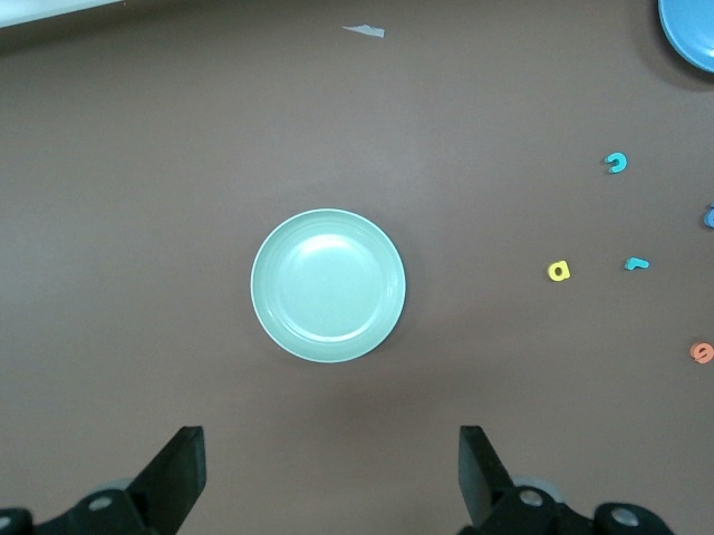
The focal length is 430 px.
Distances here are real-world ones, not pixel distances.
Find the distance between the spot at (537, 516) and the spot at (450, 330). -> 48.4cm.
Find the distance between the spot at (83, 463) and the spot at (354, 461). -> 38.1cm.
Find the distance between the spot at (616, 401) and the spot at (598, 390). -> 2.9cm.
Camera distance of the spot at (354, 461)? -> 58.9cm.
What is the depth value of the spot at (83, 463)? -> 60.1cm.
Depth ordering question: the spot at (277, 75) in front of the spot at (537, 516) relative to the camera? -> No.
